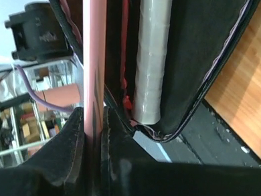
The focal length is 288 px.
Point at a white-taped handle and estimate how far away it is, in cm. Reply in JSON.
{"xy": [152, 51], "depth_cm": 22.0}
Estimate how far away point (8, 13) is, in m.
0.740
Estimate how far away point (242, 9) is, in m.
0.179
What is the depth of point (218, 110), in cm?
25.4
